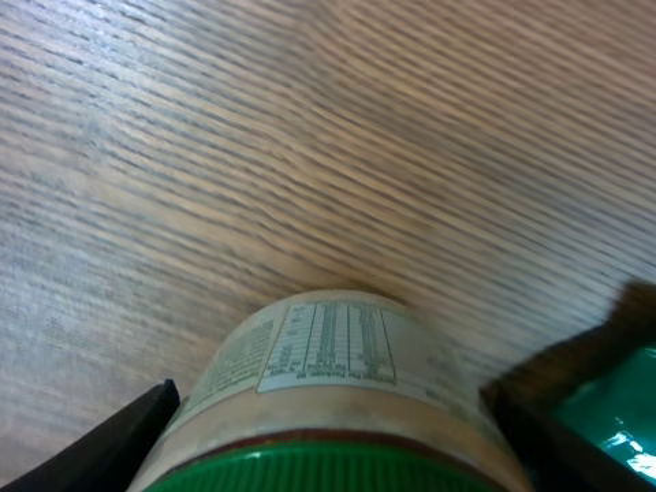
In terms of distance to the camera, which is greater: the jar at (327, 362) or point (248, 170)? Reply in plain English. Point (248, 170) is deeper.
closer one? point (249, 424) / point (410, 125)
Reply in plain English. Point (249, 424) is closer.
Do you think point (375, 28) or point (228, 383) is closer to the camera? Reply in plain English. Point (228, 383) is in front.
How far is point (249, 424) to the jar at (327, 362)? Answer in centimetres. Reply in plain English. Looks like 1.7 centimetres.
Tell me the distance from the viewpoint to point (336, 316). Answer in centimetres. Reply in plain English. Maybe 9.4 centimetres.
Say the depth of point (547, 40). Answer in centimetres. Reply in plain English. 10.3 centimetres from the camera.
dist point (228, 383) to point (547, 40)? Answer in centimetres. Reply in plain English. It comes to 10.3 centimetres.
